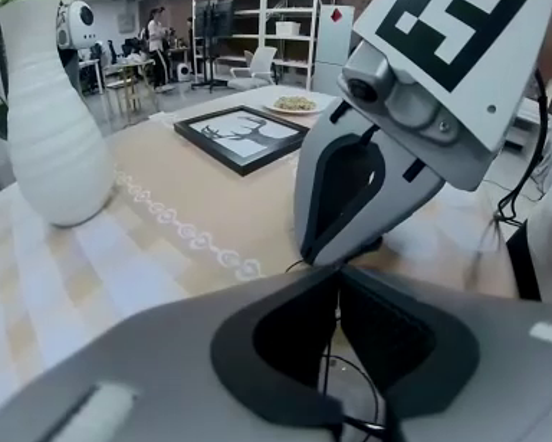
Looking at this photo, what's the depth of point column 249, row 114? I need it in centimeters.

That's 39.5 centimeters.

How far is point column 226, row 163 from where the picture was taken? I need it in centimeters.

Depth: 27.4 centimeters.

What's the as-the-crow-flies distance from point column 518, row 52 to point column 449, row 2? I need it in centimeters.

approx 4.4 centimeters

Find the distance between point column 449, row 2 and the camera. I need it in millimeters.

About 46 millimeters.

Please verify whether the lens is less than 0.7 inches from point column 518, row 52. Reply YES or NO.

NO

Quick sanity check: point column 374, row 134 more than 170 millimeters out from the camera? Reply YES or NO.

NO

